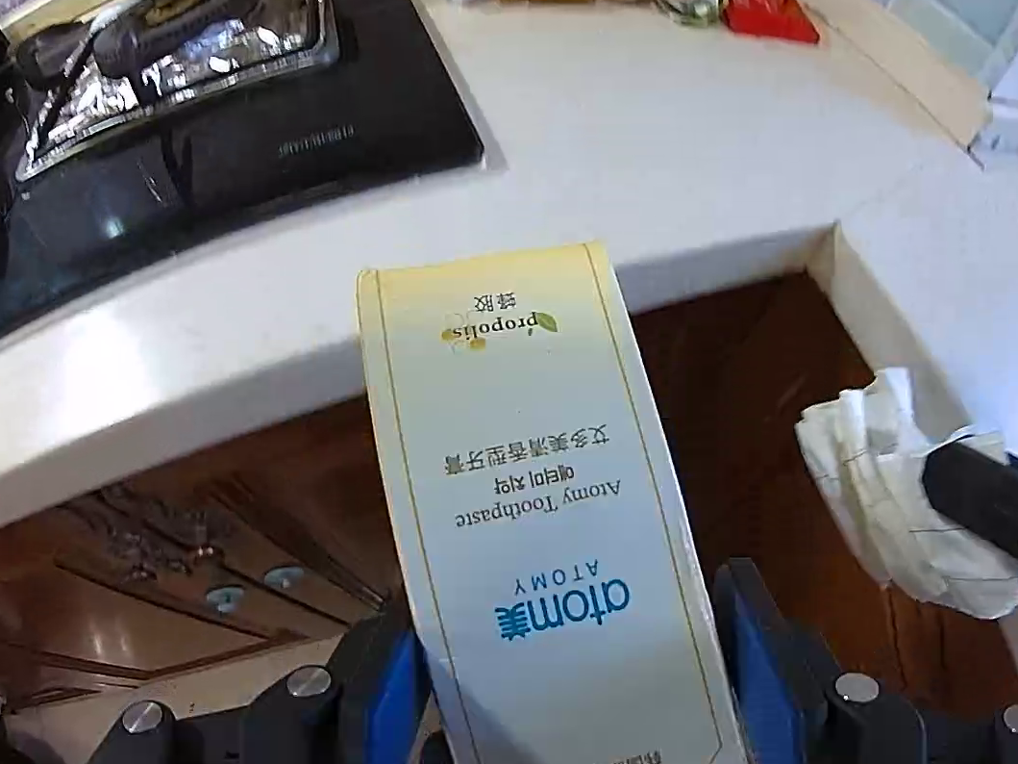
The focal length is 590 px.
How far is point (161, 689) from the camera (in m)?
0.723
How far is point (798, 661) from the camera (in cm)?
8.1
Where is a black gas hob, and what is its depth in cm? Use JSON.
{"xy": [194, 89], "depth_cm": 24.4}
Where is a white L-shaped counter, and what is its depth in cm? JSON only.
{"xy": [771, 175], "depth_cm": 27.0}
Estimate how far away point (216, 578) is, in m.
0.415
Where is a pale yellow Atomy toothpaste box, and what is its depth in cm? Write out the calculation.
Position in the image: (550, 541)
Opposite edges: (407, 592), (686, 516)
Apparent size = √((686 − 407)² + (592 − 516)²) = 289 px
Real size ≈ 5.0 cm
Distance from the camera = focal length × real size ÷ apparent size = 590 × 5.0 ÷ 289 = 10.2 cm
